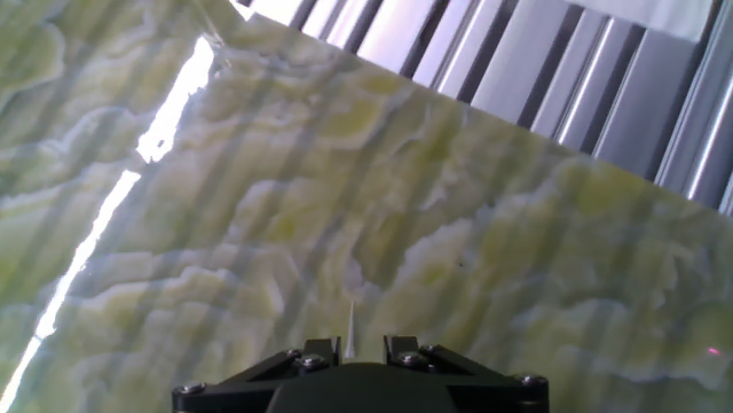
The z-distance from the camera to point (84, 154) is 32.8 cm.
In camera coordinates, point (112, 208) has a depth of 31.9 cm.
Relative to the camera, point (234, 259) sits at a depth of 30.9 cm.
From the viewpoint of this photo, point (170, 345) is 30.0 cm away.
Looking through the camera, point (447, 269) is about 30.1 cm away.
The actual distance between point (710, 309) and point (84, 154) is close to 38.2 cm.
